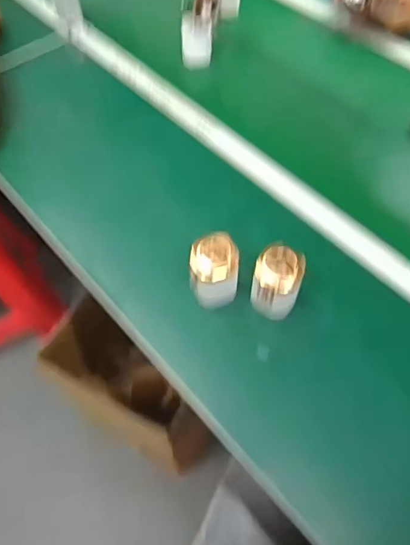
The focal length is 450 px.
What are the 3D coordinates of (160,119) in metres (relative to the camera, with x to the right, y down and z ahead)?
(-0.078, -0.272, 0.775)

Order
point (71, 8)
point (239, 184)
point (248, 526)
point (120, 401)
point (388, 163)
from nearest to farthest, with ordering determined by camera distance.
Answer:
1. point (248, 526)
2. point (239, 184)
3. point (388, 163)
4. point (71, 8)
5. point (120, 401)

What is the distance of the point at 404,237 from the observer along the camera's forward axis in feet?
2.438

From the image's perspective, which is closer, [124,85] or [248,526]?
[248,526]

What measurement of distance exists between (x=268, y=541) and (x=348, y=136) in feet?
2.126

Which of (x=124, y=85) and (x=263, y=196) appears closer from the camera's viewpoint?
(x=263, y=196)

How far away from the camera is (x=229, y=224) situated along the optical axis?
0.676 m

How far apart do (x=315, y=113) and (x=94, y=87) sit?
421 mm

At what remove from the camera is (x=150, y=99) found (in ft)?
2.583

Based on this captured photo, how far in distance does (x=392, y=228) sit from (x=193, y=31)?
1.679ft

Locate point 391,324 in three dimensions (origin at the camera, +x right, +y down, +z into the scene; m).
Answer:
(0.244, 0.066, 0.583)

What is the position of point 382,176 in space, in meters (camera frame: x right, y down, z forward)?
(0.313, -0.172, 0.769)

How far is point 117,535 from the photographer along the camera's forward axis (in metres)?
0.980

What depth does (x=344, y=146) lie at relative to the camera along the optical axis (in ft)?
2.606

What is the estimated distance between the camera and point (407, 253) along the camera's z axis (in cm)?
73.8

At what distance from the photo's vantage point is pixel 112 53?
84.5cm

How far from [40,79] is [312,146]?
0.535 metres

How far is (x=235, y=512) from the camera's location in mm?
622

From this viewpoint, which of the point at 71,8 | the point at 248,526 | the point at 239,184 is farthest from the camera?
the point at 71,8

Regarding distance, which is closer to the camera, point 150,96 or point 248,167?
point 248,167

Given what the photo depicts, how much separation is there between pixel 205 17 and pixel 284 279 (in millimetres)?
560

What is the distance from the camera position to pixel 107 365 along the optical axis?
38.31 inches

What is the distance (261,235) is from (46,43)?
61.6 cm
